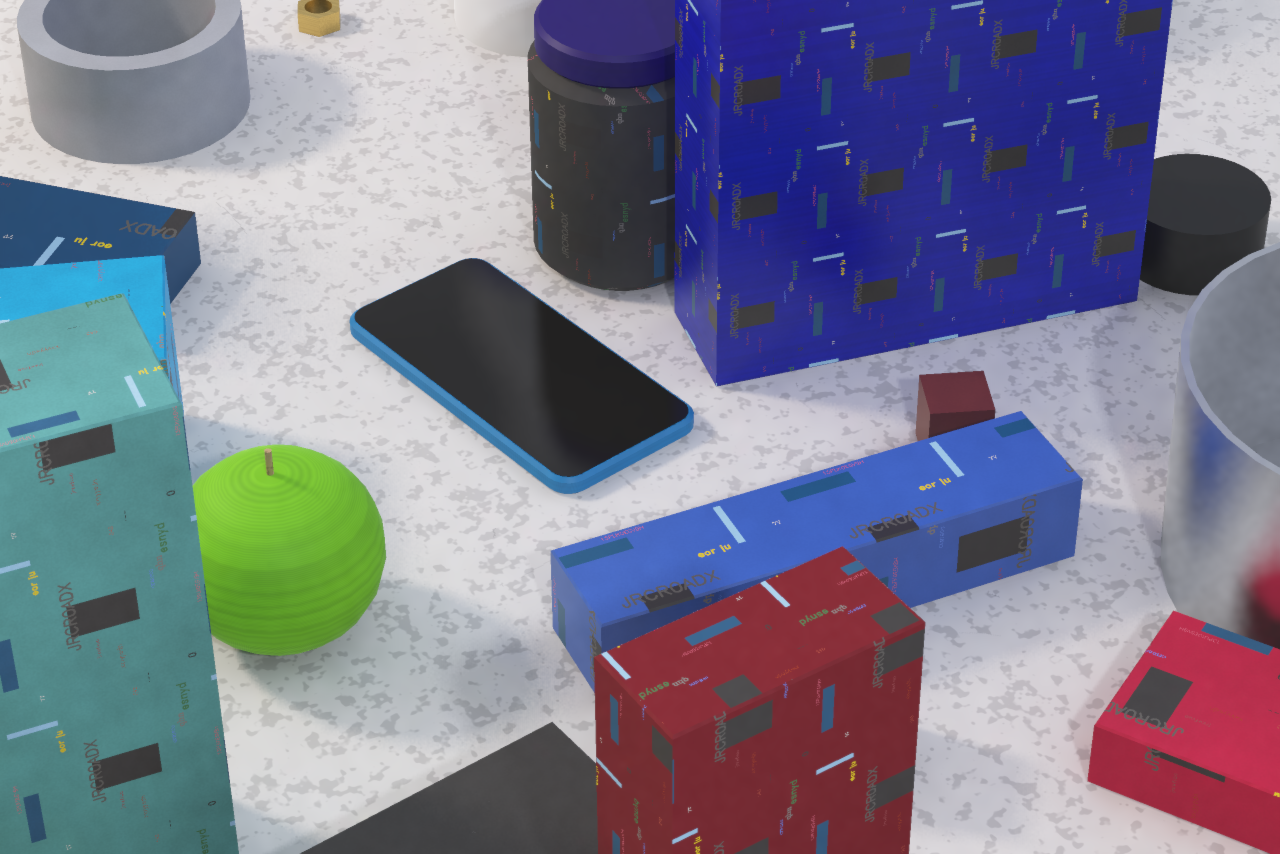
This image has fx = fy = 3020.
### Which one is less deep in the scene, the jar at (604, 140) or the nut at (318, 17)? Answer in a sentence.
Comparing how far the jar at (604, 140) and the nut at (318, 17) are from the camera, the nearer is the jar.

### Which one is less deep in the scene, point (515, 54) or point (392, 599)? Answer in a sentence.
Comparing how far point (515, 54) and point (392, 599) are from the camera, the nearer is point (392, 599).

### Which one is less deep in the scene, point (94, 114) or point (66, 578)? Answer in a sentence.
Comparing how far point (94, 114) and point (66, 578) are from the camera, the nearer is point (66, 578).

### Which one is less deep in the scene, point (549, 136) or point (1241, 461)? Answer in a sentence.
Comparing how far point (549, 136) and point (1241, 461) are from the camera, the nearer is point (1241, 461).

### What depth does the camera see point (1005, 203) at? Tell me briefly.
Point (1005, 203) appears at a camera distance of 1.186 m.

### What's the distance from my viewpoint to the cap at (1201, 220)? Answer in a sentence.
In this image, the depth of the cap at (1201, 220) is roughly 1.232 m.

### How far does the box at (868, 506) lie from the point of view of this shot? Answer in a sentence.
The box at (868, 506) lies at roughly 1.079 m from the camera.

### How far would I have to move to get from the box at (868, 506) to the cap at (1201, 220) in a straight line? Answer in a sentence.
A string stretched from the box at (868, 506) to the cap at (1201, 220) would measure 0.240 m.

